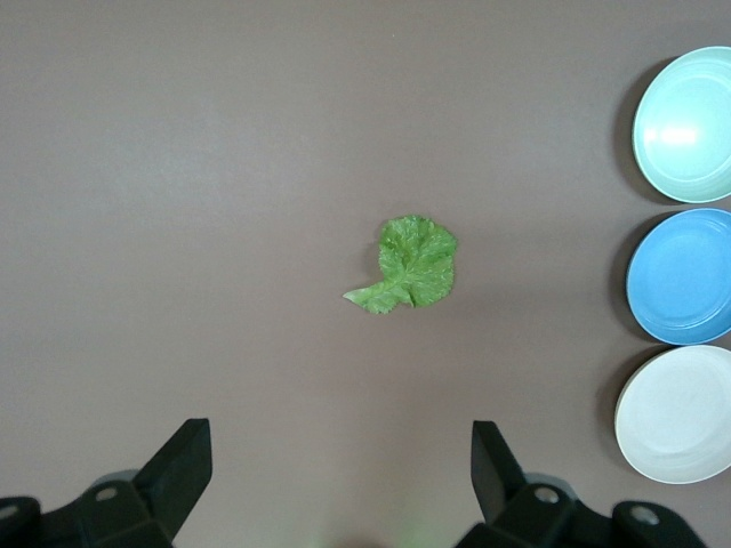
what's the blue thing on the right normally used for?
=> Holding or serving food.
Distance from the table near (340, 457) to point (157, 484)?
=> Approximately 602 millimetres.
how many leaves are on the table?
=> There is one leaf.
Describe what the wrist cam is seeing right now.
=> A plain greyish-brown surface with a green, lettuce-like leaf lying near the middle. Mint green, blue and white dishes are lined up along the right edge, partly cut off by the frame. Two black gripper fingers show at the bottom.
